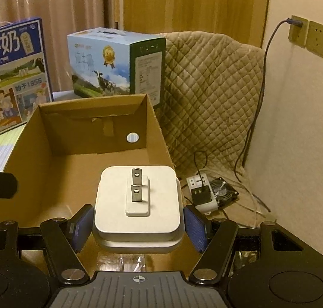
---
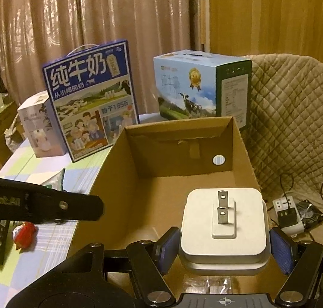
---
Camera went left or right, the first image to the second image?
Left.
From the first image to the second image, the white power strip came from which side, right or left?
Left.
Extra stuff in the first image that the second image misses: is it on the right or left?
Right.
